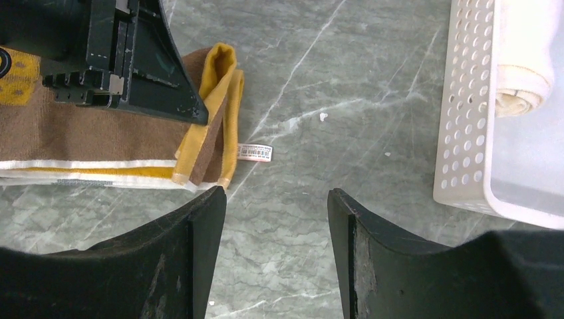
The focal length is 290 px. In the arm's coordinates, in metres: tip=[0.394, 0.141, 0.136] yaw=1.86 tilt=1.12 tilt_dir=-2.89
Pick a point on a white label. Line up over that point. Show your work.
White label: at (251, 152)
Where the gripper would land: (270, 210)
Gap right in the image ≈ -0.020 m
Gap up in the image ≈ 0.056 m
Image right, in the arm's axes = (cos(yaw), sin(yaw)) = (cos(1.86), sin(1.86)) = (-0.285, 0.958)
Image up, in the arm's axes = (-sin(yaw), cos(yaw)) = (-0.958, -0.285)
Move = gap right × image right + gap up × image up = -0.020 × (-0.285, 0.958) + 0.056 × (-0.958, -0.285) = (-0.048, -0.035) m
Goal = tip + move = (0.394, 0.141) + (-0.048, -0.035) = (0.346, 0.106) m
Distance to move = √((-0.048)² + (-0.035)²) = 0.059 m
Lined up already (within 0.02 m)? 0.059 ≥ 0.02, so no
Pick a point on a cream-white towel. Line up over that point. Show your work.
Cream-white towel: at (529, 19)
Where the gripper would land: (270, 210)
Gap right in the image ≈ 0.235 m
Gap up in the image ≈ 0.170 m
Image right, in the arm's axes = (cos(yaw), sin(yaw)) = (cos(1.86), sin(1.86)) = (-0.285, 0.958)
Image up, in the arm's axes = (-sin(yaw), cos(yaw)) = (-0.958, -0.285)
Move = gap right × image right + gap up × image up = 0.235 × (-0.285, 0.958) + 0.170 × (-0.958, -0.285) = (-0.230, 0.177) m
Goal = tip + move = (0.394, 0.141) + (-0.230, 0.177) = (0.164, 0.318) m
Distance to move = √((-0.230)² + 0.177²) = 0.290 m
Lined up already (within 0.02 m)? 0.290 ≥ 0.02, so no
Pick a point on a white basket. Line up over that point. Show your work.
White basket: at (465, 149)
Where the gripper would land: (270, 210)
Gap right in the image ≈ 0.165 m
Gap up in the image ≈ 0.048 m
Image right, in the arm's axes = (cos(yaw), sin(yaw)) = (cos(1.86), sin(1.86)) = (-0.285, 0.958)
Image up, in the arm's axes = (-sin(yaw), cos(yaw)) = (-0.958, -0.285)
Move = gap right × image right + gap up × image up = 0.165 × (-0.285, 0.958) + 0.048 × (-0.958, -0.285) = (-0.093, 0.144) m
Goal = tip + move = (0.394, 0.141) + (-0.093, 0.144) = (0.301, 0.285) m
Distance to move = √((-0.093)² + 0.144²) = 0.171 m
Lined up already (within 0.02 m)? 0.171 ≥ 0.02, so no
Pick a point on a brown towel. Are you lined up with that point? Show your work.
Brown towel: at (67, 142)
Where the gripper would land: (270, 210)
Gap right in the image ≈ -0.183 m
Gap up in the image ≈ 0.058 m
Image right, in the arm's axes = (cos(yaw), sin(yaw)) = (cos(1.86), sin(1.86)) = (-0.285, 0.958)
Image up, in the arm's axes = (-sin(yaw), cos(yaw)) = (-0.958, -0.285)
Move = gap right × image right + gap up × image up = -0.183 × (-0.285, 0.958) + 0.058 × (-0.958, -0.285) = (-0.003, -0.192) m
Goal = tip + move = (0.394, 0.141) + (-0.003, -0.192) = (0.391, -0.051) m
Distance to move = √((-0.003)² + (-0.192)²) = 0.192 m
Lined up (within 0.02 m)? 0.192 ≥ 0.02, so no
